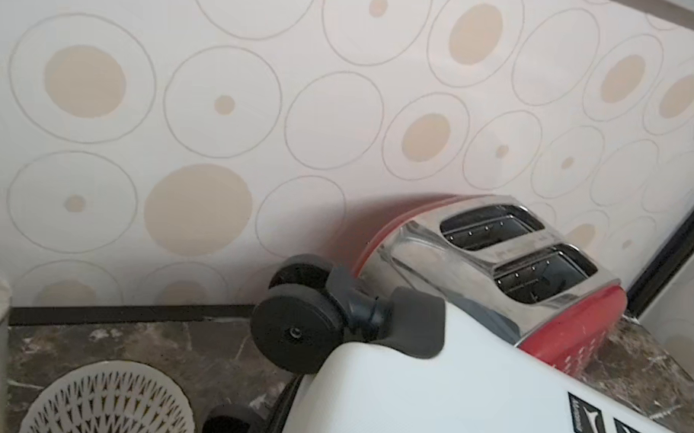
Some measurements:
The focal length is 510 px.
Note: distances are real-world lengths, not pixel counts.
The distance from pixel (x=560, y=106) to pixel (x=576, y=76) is 4 cm.
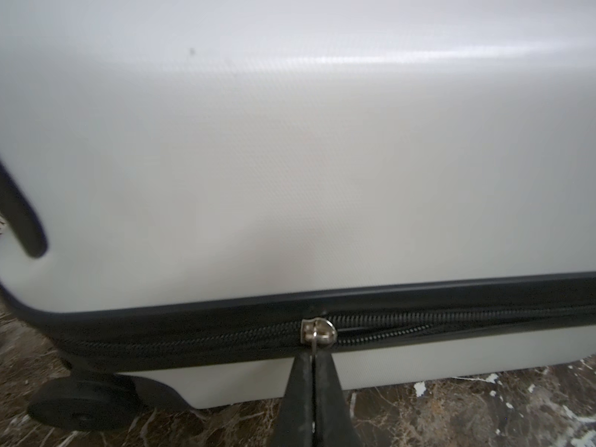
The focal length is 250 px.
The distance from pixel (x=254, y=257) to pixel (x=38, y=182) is 5 cm.
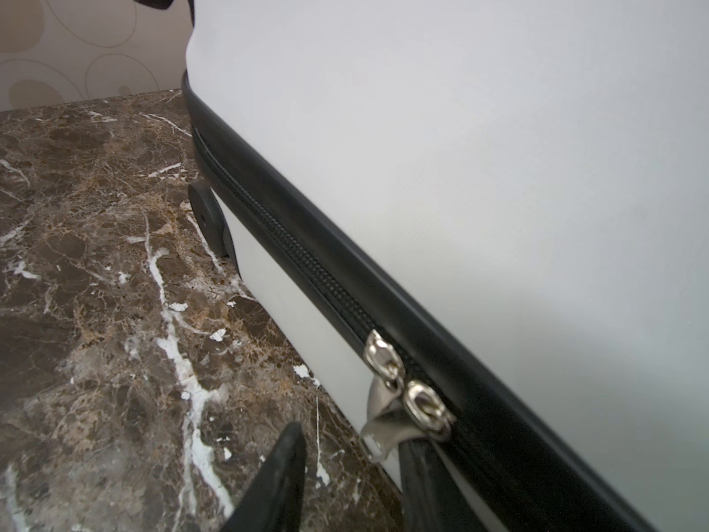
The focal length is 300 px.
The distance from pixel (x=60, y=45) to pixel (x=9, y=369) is 47 cm.
